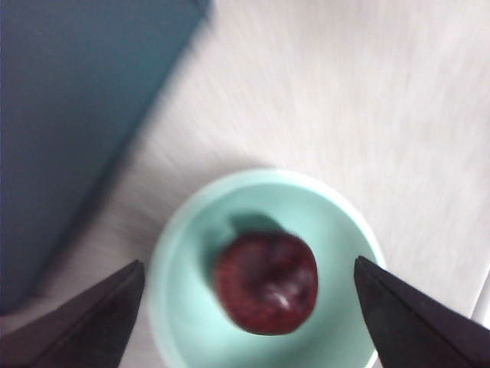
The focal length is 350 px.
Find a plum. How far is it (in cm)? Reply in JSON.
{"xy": [266, 283], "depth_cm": 17.8}
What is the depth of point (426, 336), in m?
0.080
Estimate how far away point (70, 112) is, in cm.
24.7
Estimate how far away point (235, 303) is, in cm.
18.4
